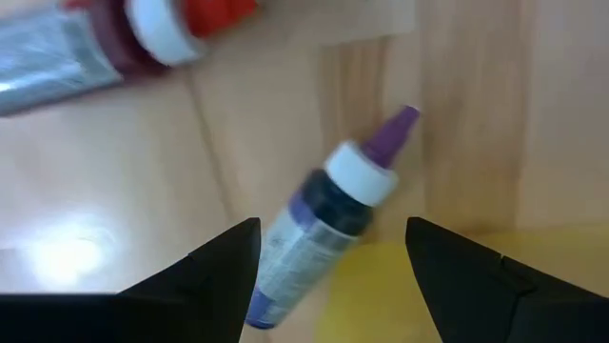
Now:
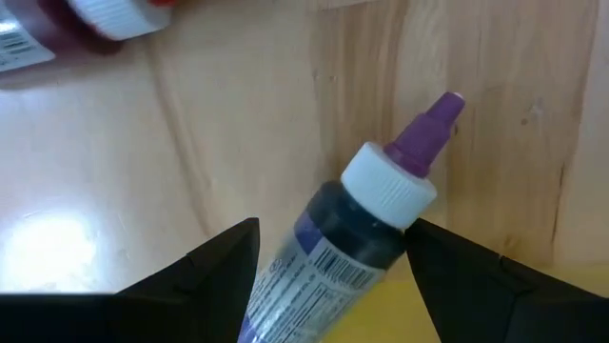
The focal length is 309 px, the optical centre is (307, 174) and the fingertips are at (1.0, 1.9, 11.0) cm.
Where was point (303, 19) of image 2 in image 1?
[310, 51]
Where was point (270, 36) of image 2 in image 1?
[284, 63]
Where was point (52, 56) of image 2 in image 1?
[121, 78]
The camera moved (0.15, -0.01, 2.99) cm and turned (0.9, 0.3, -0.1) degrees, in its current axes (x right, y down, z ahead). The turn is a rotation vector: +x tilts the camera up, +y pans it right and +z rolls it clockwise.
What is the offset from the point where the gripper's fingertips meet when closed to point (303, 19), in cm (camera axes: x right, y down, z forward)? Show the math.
Same point in image 1: (310, 51)
Lens distortion: small
With the camera's turn undone = (310, 51) rotated by (-0.9, -0.3, 0.1) degrees = (309, 57)
Disparity in y = 57 − 19 = 38 px
Pixels from centre = 57 − 174 = -117 px
Depth = (focal length × move down − pixels from centre × move ahead) / disparity = (309 × (-0.01) − (-117) × 2.99) / 38 = (-3.09 − (-349.83)) / 38 = 346.74 / 38 = 9.1 cm
Right of the camera = (x − centre x) × depth / focal length = (303 − 307) × 9.1 / 309 = -0.1 cm
Down from the camera = (y − centre y) × depth / focal length = (19 − 174) × 9.1 / 309 = -4.6 cm
Offset = (right, down, depth) − fingertips = (-0.1, -4.6, 9.1) − (1.0, 1.9, 11.0) = (-1.1, -6.5, -1.9) cm
Is that point where the fingertips would close? no
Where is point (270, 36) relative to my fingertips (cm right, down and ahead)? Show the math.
Same point in image 1: (284, 63)
Lens distortion: small
With the camera's turn undone = (284, 63) rotated by (-0.9, -0.3, 0.1) degrees = (283, 68)
Disparity in y = 68 − 36 = 32 px
Pixels from centre = 68 − 174 = -106 px
Depth = (focal length × move down − pixels from centre × move ahead) / disparity = (309 × (-0.01) − (-106) × 2.99) / 32 = (-3.09 − (-316.94)) / 32 = 313.85 / 32 = 9.8 cm
Right of the camera = (x − centre x) × depth / focal length = (270 − 307) × 9.8 / 309 = -1.2 cm
Down from the camera = (y − centre y) × depth / focal length = (36 − 174) × 9.8 / 309 = -4.4 cm
Offset = (right, down, depth) − fingertips = (-1.2, -4.4, 9.8) − (1.0, 1.9, 11.0) = (-2.2, -6.3, -1.2) cm
Is that point where the fingertips would close? no
